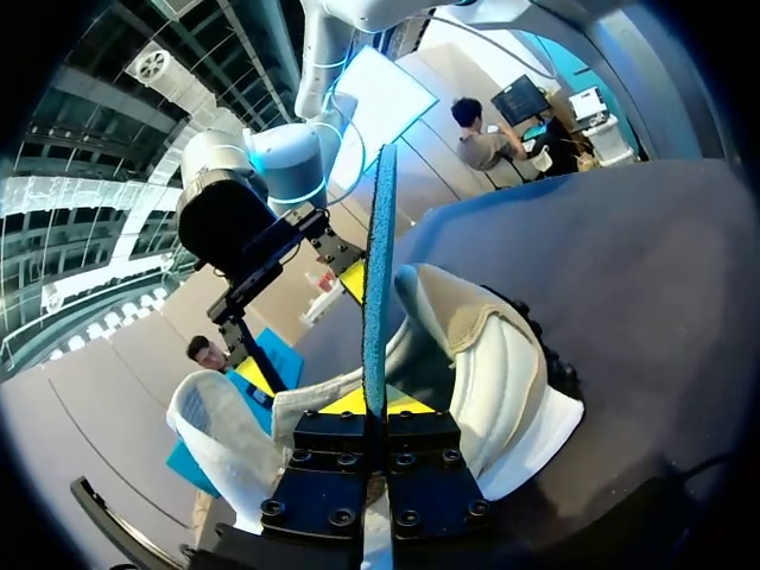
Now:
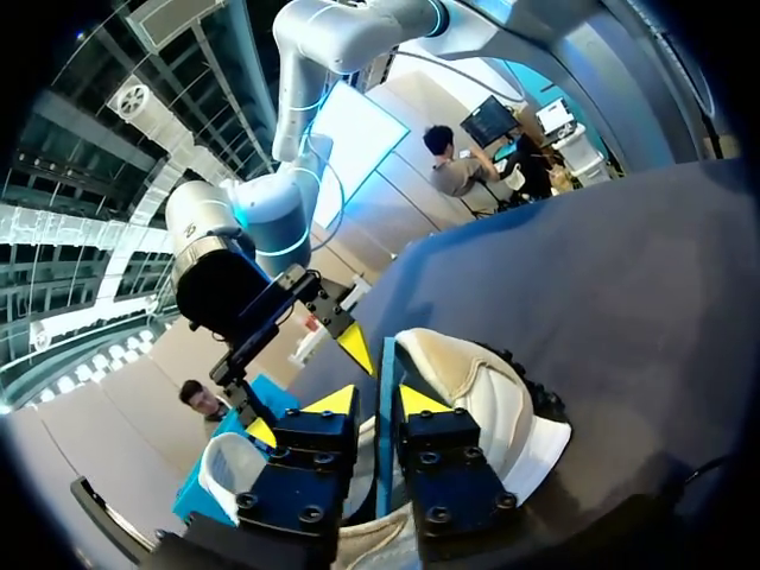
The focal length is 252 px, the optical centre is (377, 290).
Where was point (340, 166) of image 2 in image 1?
[364, 129]
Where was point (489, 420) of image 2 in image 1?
[499, 380]
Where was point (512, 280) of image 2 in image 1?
[531, 247]
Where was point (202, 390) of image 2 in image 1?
[209, 345]
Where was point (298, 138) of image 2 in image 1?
[322, 95]
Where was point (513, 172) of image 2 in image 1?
[541, 153]
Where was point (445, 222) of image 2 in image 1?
[469, 195]
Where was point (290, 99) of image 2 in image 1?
[314, 55]
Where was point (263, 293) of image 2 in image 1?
[268, 229]
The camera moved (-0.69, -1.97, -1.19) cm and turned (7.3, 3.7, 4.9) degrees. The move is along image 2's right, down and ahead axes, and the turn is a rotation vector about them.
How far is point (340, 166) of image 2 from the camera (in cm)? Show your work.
Match in image 1: (364, 129)
Lens distortion: too large to triangulate
Estimated depth ≈ 166.9 cm
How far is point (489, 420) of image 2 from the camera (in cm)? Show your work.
Match in image 1: (499, 380)
Lens distortion: too large to triangulate
Estimated depth ≈ 9.3 cm
